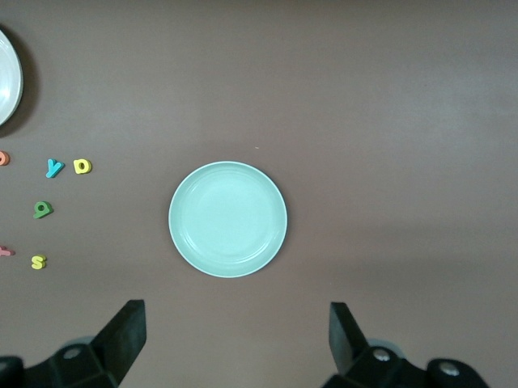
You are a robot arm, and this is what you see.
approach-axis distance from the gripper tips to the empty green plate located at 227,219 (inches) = 15
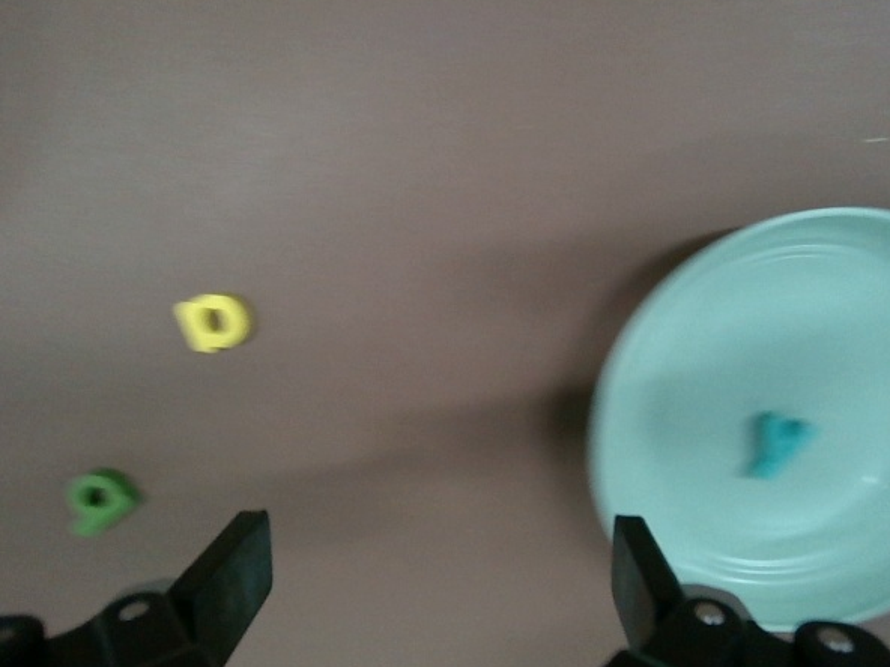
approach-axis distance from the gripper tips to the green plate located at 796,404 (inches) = 4
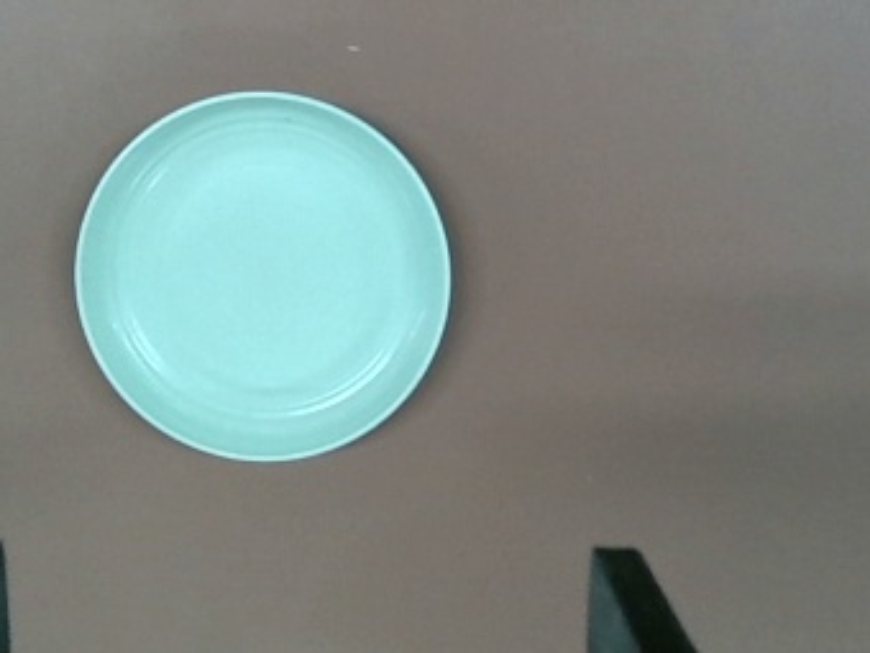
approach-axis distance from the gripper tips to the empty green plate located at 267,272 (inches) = 15
